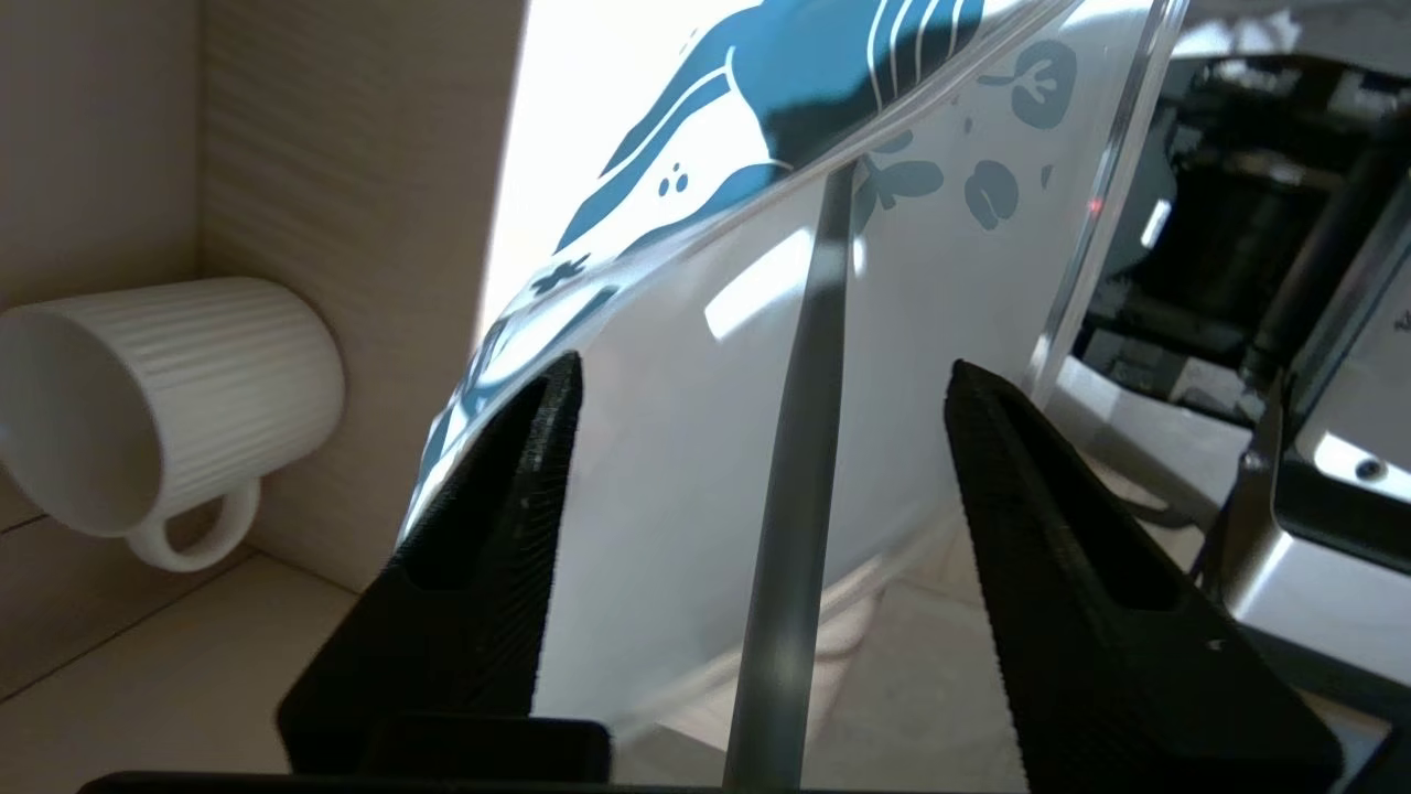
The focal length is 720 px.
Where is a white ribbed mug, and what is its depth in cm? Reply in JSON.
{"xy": [154, 398], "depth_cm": 24.8}
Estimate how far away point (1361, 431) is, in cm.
31.3
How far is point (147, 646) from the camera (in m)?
0.317
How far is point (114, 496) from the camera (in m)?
0.284
